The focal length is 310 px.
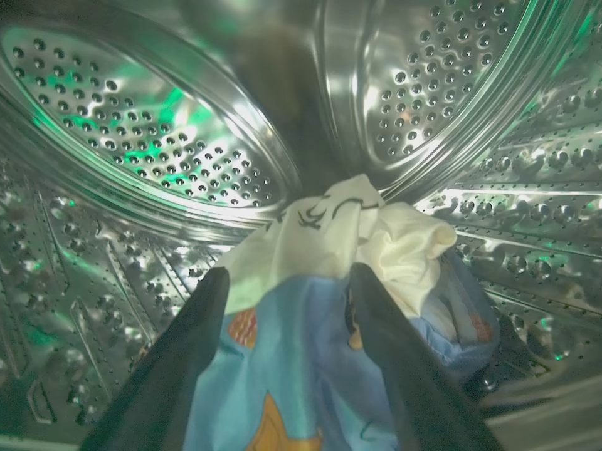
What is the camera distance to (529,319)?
0.672ft

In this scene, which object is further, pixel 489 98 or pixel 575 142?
pixel 489 98

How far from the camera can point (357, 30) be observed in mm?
240

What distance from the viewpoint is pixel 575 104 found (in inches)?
8.20

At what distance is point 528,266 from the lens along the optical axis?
22.0 cm

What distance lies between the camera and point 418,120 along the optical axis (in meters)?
0.286

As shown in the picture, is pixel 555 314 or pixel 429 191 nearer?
pixel 555 314

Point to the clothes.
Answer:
(299, 357)

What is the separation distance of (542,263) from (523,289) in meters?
0.022

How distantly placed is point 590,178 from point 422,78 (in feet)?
0.477

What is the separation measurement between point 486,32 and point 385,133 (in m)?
0.109

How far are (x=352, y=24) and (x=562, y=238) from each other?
0.717 ft

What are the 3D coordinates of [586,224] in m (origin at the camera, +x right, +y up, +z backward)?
(0.183, 0.000, -0.193)

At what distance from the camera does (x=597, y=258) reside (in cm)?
18.2

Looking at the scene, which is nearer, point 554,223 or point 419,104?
point 554,223

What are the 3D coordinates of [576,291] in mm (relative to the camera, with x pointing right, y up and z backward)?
(171, -41, -188)

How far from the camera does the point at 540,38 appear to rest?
224 millimetres

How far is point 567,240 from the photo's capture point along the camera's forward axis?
0.661 feet
